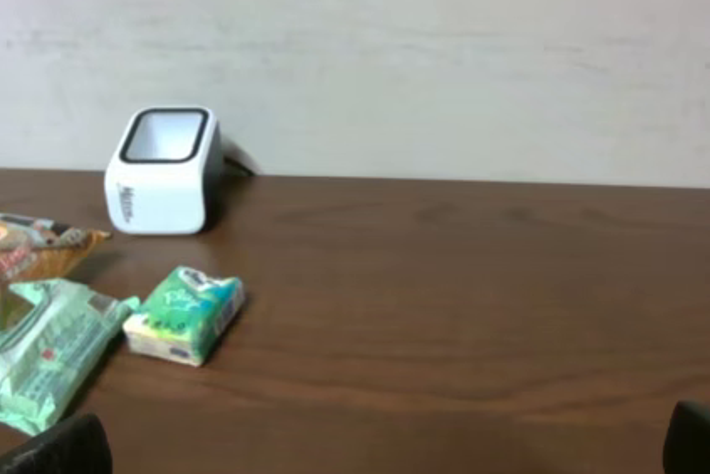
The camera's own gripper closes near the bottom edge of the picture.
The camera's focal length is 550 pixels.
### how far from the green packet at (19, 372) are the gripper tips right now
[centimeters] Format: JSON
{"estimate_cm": 28.7}

